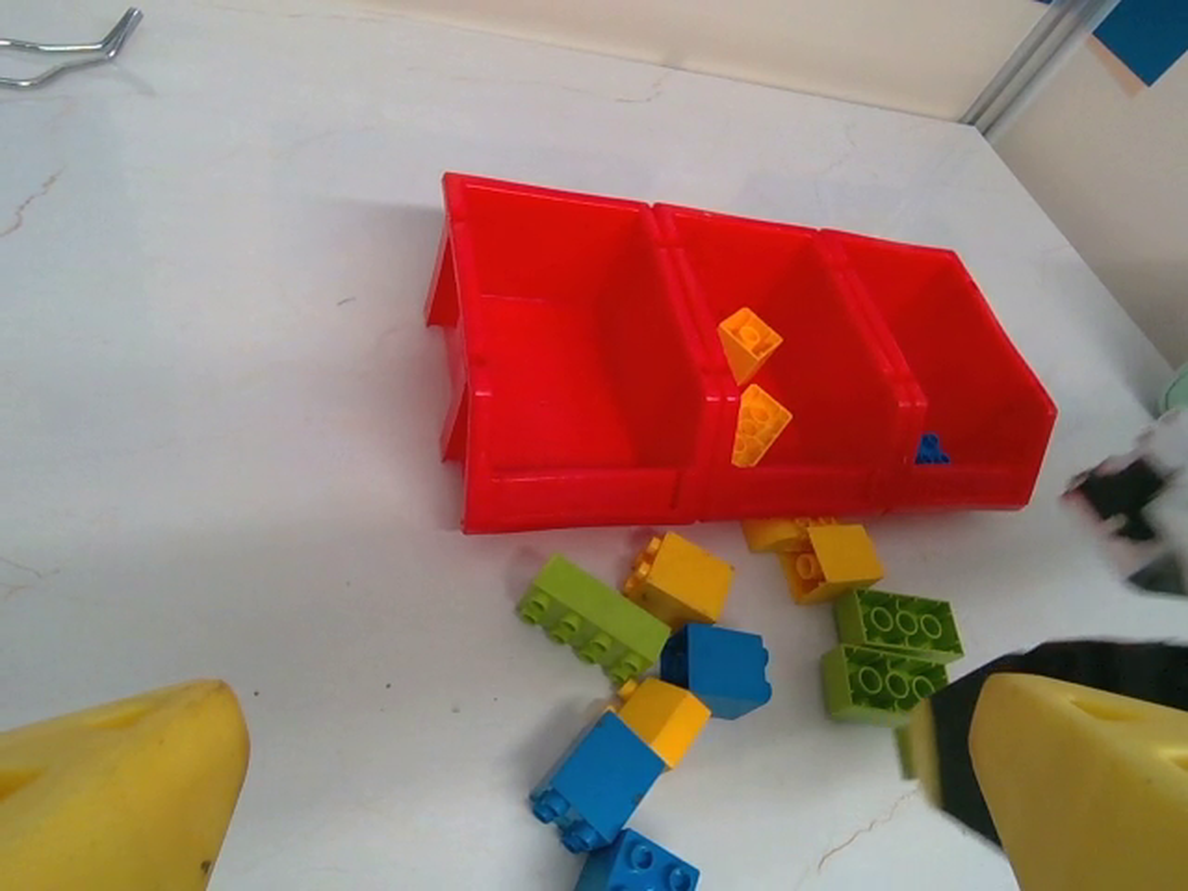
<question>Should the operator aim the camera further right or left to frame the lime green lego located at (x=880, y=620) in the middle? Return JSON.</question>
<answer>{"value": "right"}</answer>
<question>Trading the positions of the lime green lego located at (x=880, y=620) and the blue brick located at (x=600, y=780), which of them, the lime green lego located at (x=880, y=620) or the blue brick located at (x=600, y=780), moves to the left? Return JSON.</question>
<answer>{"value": "the lime green lego"}</answer>
